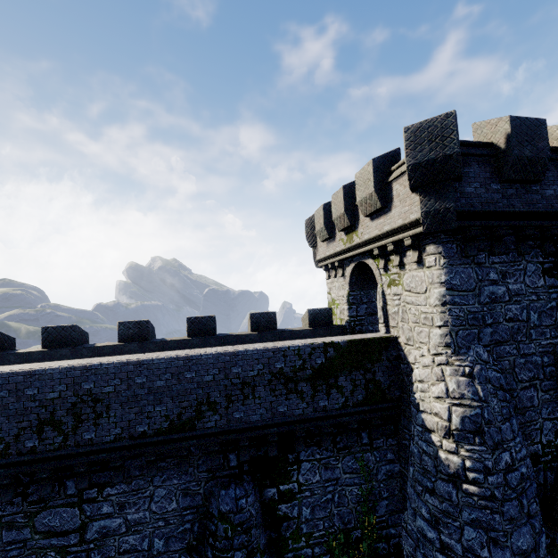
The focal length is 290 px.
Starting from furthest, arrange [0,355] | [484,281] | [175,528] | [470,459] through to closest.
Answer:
[0,355], [175,528], [484,281], [470,459]

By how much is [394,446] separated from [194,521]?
7.67 meters

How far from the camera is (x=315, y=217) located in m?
16.5

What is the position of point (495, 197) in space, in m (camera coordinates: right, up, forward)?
(6.45, 2.43, 8.51)

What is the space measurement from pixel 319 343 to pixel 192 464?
5939 millimetres

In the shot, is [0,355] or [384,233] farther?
[0,355]

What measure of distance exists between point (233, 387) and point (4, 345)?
10.8m

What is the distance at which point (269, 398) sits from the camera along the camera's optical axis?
981 cm

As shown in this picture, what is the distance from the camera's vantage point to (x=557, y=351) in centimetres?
909

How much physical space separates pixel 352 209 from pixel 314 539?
1293 centimetres

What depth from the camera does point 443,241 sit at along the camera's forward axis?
8.72 metres

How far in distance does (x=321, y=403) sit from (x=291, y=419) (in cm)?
121

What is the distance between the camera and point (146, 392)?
9051 mm

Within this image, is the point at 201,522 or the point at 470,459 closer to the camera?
the point at 470,459

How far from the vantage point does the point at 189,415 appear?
30.4ft

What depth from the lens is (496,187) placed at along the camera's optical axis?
336 inches

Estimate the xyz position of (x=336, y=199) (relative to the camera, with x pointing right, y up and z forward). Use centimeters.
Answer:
(272, 377, 1350)

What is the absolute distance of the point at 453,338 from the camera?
8.54 meters

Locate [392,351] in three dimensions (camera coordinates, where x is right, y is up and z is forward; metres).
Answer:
(4.34, -2.77, 10.86)

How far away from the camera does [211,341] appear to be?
527 inches

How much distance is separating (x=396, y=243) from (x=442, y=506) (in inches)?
322

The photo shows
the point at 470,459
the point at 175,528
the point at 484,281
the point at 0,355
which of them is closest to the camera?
the point at 470,459

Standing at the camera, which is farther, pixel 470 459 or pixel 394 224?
pixel 394 224
